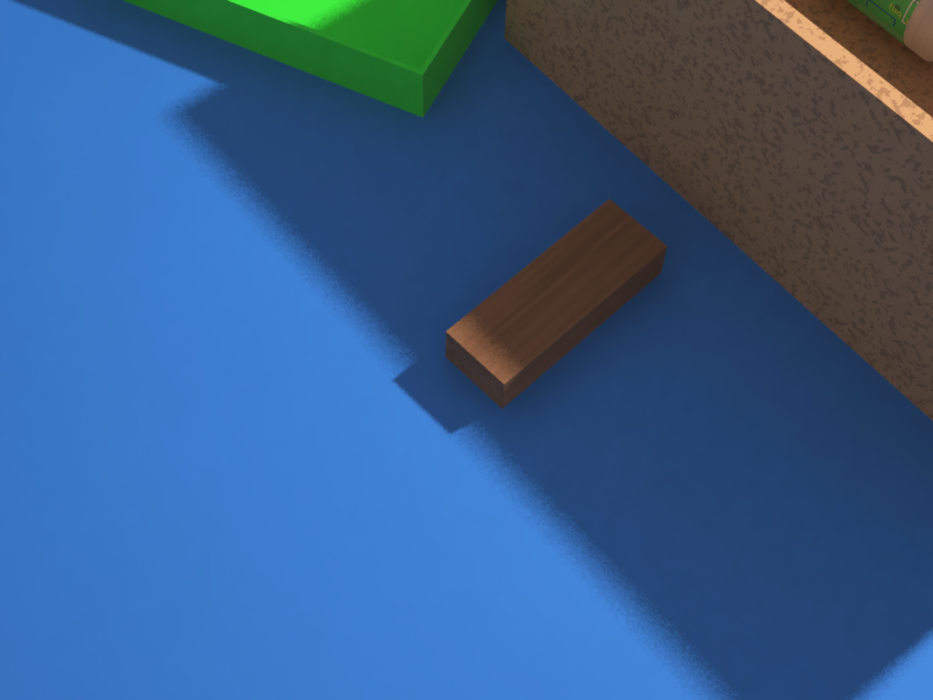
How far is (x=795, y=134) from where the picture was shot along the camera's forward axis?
0.497 meters

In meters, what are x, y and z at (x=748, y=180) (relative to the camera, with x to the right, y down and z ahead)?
(0.107, -0.064, 0.536)

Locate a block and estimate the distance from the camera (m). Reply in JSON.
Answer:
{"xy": [554, 303], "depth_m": 0.531}

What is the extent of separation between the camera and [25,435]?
520mm

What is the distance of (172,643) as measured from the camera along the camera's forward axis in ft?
1.581

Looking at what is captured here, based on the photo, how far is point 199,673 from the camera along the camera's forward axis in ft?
1.565

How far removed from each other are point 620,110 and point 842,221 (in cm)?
11.6

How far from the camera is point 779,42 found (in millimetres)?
475

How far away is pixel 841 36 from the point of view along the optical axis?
622 mm

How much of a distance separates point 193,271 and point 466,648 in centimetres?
18.6

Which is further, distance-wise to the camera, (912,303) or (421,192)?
(421,192)

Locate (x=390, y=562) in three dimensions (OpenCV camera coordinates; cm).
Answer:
(-2.7, 7.5, 49.8)

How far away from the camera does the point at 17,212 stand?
570 millimetres

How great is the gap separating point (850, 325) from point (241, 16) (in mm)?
281

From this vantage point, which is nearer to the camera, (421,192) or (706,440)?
(706,440)

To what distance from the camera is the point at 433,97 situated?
0.600m

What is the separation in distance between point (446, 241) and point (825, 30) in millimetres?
200

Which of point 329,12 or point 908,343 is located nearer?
point 908,343
